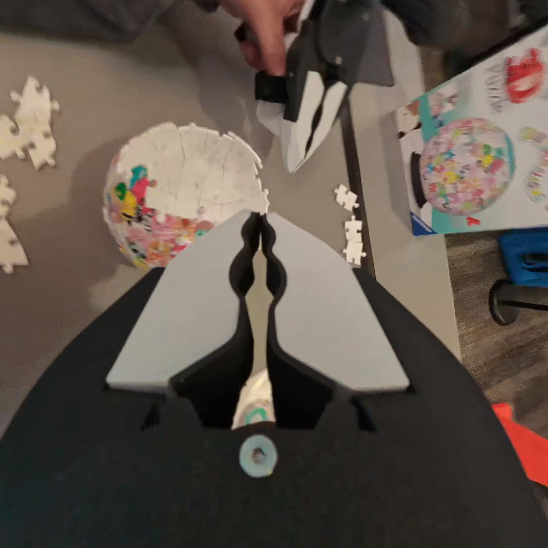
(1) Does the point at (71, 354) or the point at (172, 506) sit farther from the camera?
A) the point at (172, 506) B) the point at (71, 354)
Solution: B
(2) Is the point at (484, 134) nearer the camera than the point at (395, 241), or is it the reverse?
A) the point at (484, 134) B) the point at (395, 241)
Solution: A
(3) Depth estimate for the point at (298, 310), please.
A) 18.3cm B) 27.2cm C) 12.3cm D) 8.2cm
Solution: D
